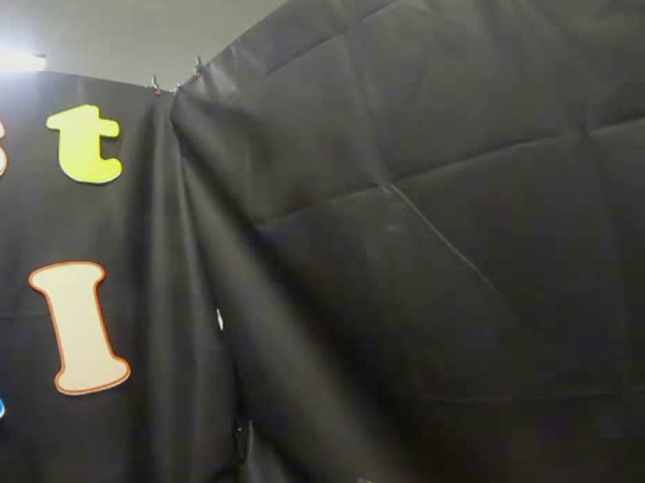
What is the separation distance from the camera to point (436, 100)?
661 mm

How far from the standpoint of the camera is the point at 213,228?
1026mm

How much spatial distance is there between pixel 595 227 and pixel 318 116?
21.69 inches

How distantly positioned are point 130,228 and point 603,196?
0.978 meters

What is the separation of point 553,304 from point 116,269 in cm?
87.2

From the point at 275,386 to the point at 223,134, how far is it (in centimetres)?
68.5

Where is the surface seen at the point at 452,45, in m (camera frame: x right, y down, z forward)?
(0.220, -0.363, 0.639)

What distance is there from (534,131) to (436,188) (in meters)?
0.183

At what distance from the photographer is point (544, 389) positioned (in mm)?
523

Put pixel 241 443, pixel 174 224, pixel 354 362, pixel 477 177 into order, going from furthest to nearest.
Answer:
pixel 174 224
pixel 241 443
pixel 354 362
pixel 477 177

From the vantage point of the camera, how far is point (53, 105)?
98.1cm

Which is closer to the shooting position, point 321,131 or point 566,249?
point 566,249

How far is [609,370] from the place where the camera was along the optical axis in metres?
0.463

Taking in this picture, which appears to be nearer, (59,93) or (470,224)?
(470,224)

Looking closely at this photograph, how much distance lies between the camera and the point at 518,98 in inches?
22.34

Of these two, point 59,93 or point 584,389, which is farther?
point 59,93

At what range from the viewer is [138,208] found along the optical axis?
1.060 m

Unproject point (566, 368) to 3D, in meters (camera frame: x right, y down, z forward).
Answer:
(0.330, 0.171, 0.505)

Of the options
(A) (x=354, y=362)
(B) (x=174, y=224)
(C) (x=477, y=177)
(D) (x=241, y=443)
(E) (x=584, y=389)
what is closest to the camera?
(E) (x=584, y=389)

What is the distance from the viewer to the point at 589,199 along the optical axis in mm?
501

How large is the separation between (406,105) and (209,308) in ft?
2.171

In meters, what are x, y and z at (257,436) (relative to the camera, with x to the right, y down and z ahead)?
(-0.137, 0.495, 0.905)

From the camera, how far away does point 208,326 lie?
0.976m
